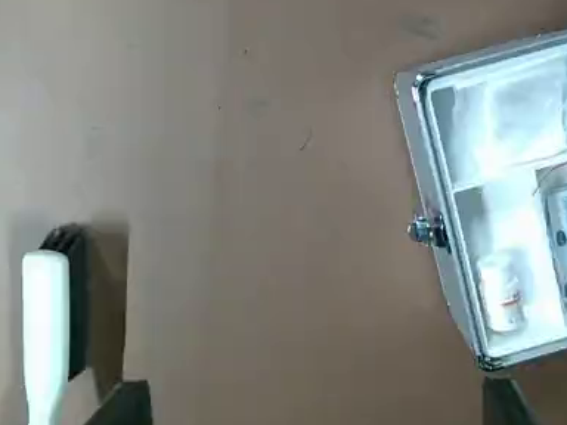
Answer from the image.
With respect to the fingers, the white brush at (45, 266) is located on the left.
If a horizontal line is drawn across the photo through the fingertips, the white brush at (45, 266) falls above it.
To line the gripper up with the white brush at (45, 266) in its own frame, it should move 259 mm to the left and 55 mm down.
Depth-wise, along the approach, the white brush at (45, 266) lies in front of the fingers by 330 mm.
